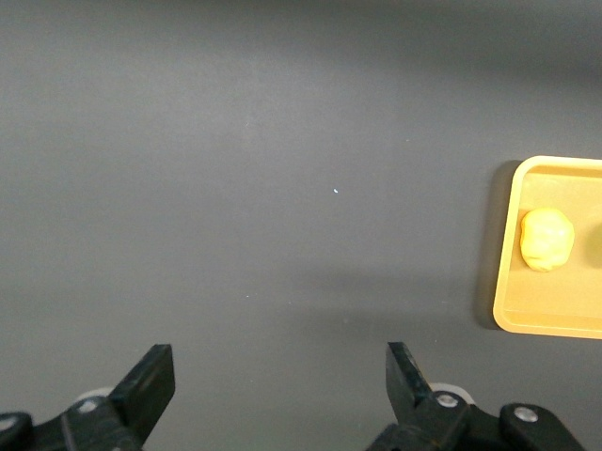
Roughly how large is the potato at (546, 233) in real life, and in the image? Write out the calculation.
True size ≈ 9.0 cm
Endpoints: (546, 208), (546, 272)
Size in the image = 272 - 208 = 64 px
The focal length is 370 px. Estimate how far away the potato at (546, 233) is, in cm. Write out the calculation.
Distance = focal length · true size / size in the image = 370 · 9.0 / 64 = 52.0 cm
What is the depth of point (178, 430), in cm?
60.7
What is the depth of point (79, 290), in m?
0.578
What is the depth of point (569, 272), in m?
0.548
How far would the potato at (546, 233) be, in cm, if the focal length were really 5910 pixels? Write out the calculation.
Distance = focal length · true size / size in the image = 5910 · 9.0 / 64 = 831.1 cm
